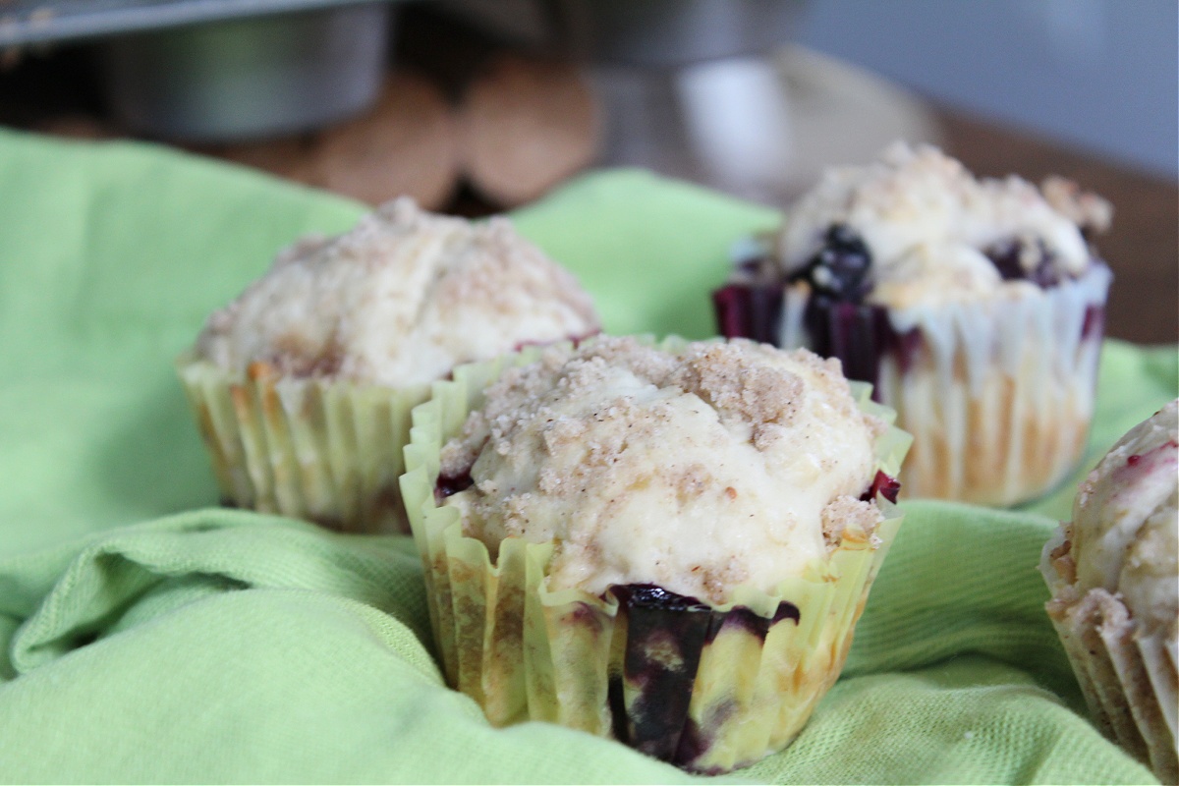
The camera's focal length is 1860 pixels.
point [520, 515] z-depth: 26.0 centimetres.
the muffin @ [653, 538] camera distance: 25.3 centimetres.
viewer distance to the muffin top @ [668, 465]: 25.9 centimetres.
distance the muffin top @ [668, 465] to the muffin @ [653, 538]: 1.2 centimetres.
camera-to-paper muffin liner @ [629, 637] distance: 25.3 centimetres.
